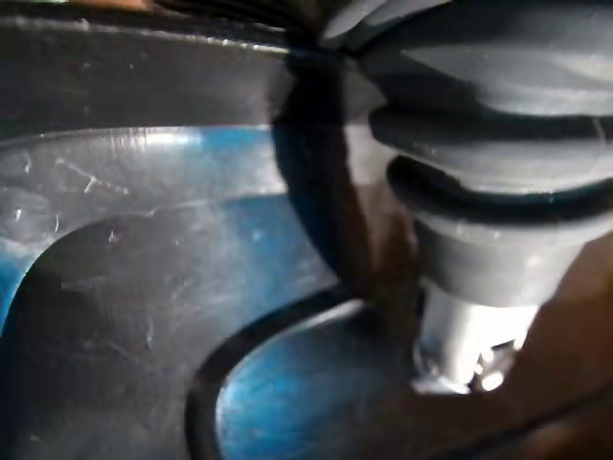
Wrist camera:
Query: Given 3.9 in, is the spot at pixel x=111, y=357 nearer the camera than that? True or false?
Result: false
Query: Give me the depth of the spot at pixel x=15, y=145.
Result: ~87 mm
